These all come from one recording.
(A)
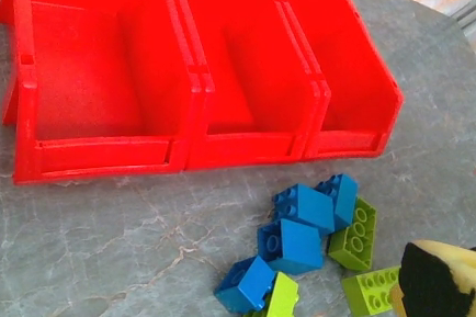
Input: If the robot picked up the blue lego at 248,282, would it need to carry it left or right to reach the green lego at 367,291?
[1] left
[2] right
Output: 2
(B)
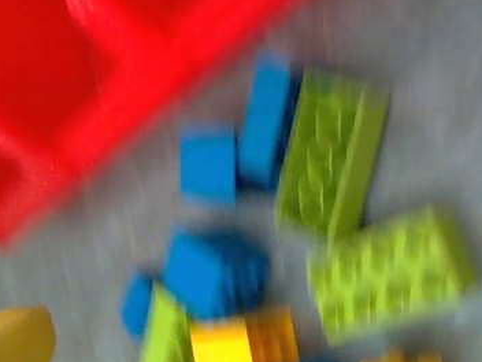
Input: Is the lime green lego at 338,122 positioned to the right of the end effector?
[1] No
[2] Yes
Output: 2
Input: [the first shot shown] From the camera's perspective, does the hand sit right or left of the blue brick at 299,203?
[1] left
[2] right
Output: 1
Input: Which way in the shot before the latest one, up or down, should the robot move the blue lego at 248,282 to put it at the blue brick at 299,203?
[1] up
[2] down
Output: 1
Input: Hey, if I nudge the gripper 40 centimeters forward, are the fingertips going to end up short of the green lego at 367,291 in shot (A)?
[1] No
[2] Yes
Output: 1
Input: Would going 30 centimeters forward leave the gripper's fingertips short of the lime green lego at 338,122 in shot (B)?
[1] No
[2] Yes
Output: 1
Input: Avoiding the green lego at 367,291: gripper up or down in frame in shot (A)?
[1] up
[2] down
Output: 1
